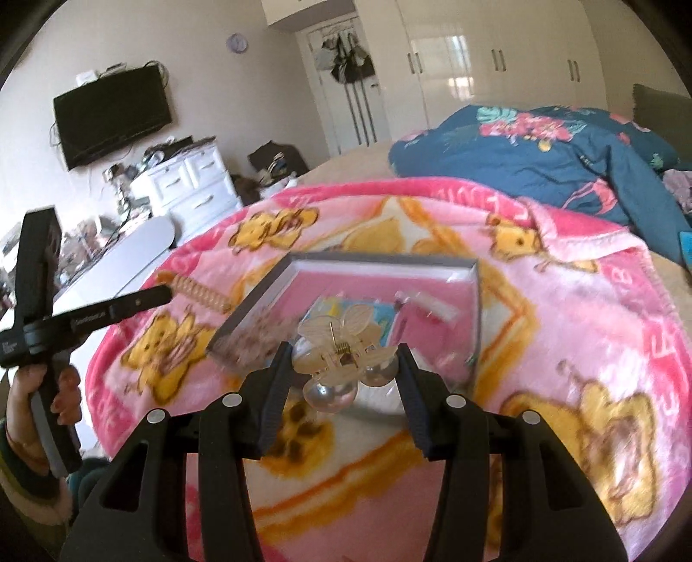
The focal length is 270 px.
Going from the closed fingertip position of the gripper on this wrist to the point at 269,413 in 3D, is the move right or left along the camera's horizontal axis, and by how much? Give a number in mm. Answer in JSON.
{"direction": "left", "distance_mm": 24}

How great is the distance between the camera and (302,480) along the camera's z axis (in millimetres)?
184

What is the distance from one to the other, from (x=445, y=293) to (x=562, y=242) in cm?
23.7

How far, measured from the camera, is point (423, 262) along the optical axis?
0.36 metres

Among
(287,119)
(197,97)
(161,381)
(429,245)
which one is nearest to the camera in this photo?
(161,381)

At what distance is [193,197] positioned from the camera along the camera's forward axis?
4.201 ft

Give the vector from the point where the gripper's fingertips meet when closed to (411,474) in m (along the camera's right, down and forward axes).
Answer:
(0.054, 0.121, 0.045)

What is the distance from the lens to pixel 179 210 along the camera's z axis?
121.5 centimetres

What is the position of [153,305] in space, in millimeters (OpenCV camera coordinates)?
(-165, 19, 187)

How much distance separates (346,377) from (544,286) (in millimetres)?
332

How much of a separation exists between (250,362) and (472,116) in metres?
0.71

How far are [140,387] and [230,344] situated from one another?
0.20 m

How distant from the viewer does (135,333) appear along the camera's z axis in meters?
0.42

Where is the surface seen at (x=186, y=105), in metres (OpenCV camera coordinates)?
(-1.146, -1.300, 1.345)

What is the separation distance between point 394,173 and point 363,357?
91.7 centimetres

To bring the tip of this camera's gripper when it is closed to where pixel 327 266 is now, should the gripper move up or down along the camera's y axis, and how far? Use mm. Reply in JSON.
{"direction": "up", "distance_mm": 66}

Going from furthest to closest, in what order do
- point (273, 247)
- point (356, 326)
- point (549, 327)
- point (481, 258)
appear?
point (273, 247), point (481, 258), point (549, 327), point (356, 326)

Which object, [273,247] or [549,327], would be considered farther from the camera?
[273,247]

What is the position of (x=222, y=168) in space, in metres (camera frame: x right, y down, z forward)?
(-0.765, -0.728, 1.435)

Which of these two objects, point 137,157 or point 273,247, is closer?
point 273,247

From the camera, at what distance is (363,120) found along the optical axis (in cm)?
283.6

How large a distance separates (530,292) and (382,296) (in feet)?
0.68

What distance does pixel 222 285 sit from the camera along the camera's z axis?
18.62 inches

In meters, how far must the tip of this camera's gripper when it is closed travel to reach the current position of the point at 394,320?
0.20

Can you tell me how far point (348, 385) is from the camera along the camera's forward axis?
0.10 m

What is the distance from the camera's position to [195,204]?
4.260 ft

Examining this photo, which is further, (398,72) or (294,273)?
(398,72)
